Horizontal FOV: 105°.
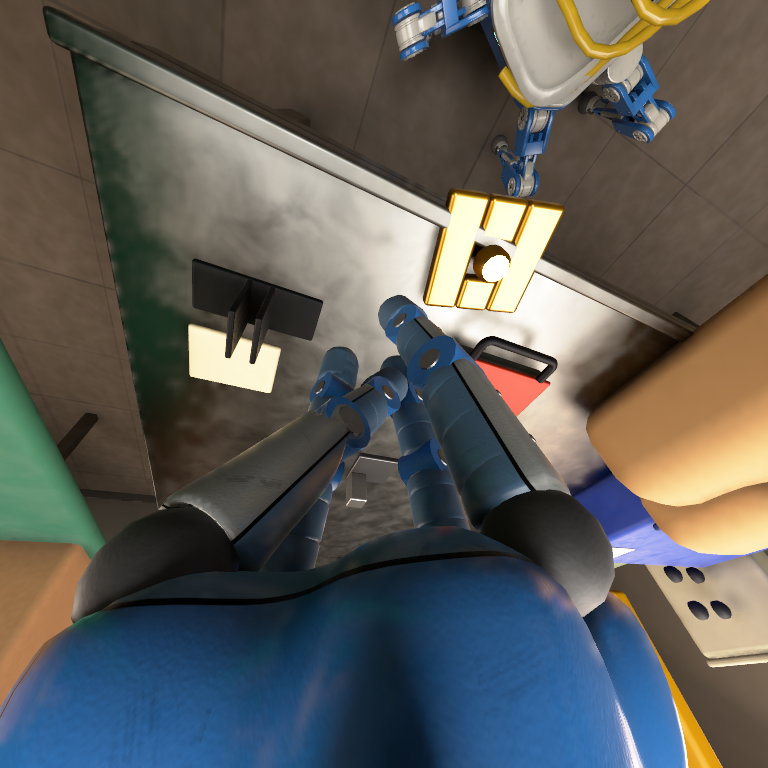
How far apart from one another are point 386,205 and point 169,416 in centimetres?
45.3

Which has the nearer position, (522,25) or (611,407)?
(611,407)

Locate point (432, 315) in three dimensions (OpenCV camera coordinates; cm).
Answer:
(6.3, -8.9, 38.0)

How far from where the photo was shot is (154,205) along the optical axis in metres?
0.28

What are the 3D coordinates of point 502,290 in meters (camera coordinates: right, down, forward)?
(0.140, -0.110, 0.344)

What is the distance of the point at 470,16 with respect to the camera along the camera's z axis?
549 mm

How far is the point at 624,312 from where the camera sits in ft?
1.25

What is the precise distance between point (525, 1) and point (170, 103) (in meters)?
0.70

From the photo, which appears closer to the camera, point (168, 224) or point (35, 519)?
point (168, 224)

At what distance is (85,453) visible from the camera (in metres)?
1.73

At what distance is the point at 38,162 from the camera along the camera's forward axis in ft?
2.72

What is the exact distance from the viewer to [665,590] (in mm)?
1044

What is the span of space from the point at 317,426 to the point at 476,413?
39 millimetres

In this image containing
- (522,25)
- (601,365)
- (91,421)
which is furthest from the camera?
(91,421)

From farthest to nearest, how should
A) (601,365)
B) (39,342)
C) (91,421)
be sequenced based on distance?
(91,421) > (39,342) > (601,365)

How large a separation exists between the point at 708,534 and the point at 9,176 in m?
1.80

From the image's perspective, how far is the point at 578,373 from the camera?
0.48 metres

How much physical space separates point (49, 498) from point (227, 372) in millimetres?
209

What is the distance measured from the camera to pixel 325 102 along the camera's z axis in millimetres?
793

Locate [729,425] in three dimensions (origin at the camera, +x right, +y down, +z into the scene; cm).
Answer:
(41.8, 5.0, 35.2)

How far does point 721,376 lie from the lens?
0.36 m

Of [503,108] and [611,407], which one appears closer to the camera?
[611,407]
